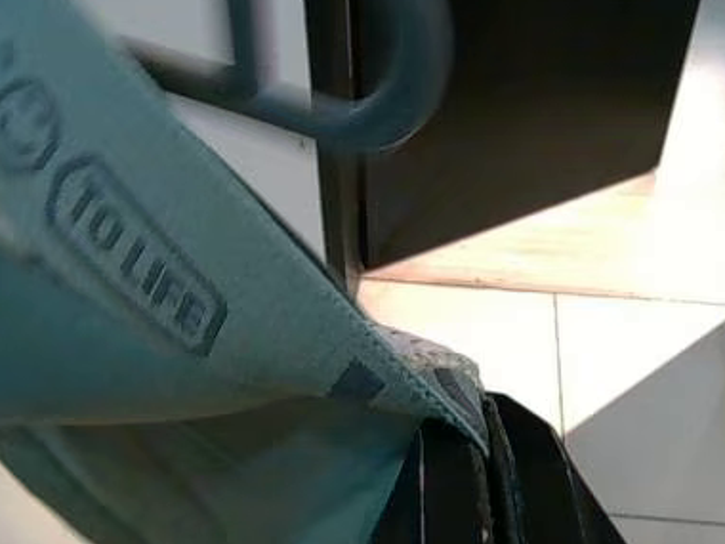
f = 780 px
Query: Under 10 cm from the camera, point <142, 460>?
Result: no
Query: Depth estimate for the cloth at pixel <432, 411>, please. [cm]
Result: The camera sees the cloth at pixel <432, 411> at a depth of 9.1 cm.
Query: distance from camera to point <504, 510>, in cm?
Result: The range from the camera to point <504, 510> is 7.8 cm.
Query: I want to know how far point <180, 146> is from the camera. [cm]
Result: The distance from the camera to point <180, 146> comes out to 10.6 cm.
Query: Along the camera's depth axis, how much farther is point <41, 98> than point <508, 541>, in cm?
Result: From the viewpoint, point <41, 98> is farther than point <508, 541> by approximately 4.1 cm.
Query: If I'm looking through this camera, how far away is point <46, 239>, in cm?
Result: Point <46, 239> appears at a camera distance of 12.0 cm.
